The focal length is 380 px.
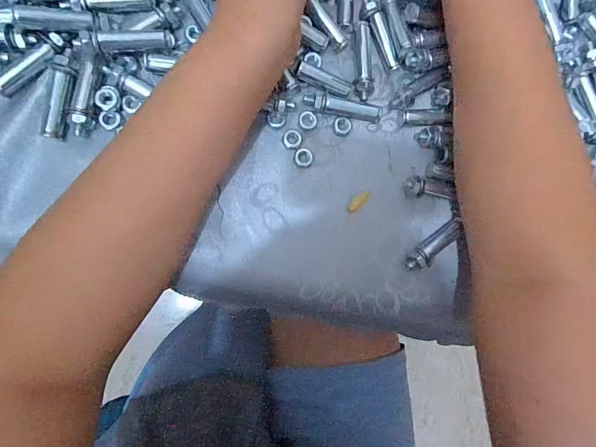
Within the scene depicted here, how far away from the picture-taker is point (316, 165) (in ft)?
0.884

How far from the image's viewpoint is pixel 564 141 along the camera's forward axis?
216 mm

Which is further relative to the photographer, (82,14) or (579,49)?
(579,49)

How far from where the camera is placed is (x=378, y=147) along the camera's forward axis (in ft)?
0.911

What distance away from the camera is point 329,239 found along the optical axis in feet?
0.890

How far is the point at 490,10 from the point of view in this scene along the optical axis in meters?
0.231

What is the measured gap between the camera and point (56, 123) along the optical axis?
0.791 feet

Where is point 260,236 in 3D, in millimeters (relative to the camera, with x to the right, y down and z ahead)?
(-26, 9, 264)

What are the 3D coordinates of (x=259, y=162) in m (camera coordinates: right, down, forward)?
(-0.026, -0.042, 0.264)

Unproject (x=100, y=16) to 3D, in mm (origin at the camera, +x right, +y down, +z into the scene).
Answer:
(-123, -130, 243)

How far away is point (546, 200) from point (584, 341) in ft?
0.258

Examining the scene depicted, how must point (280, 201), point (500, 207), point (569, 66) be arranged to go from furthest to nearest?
point (569, 66)
point (280, 201)
point (500, 207)

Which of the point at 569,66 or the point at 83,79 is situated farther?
the point at 569,66

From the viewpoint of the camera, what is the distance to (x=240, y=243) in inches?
10.31

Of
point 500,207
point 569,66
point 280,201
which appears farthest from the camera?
point 569,66

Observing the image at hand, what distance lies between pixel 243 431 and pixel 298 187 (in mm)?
275

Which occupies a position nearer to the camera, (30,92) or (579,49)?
(30,92)

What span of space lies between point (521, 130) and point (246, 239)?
185mm

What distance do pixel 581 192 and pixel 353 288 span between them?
0.152 meters

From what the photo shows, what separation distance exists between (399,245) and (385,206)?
0.102 ft

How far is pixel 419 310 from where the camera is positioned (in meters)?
0.274

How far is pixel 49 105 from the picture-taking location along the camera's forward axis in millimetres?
241

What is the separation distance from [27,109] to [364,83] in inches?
8.57
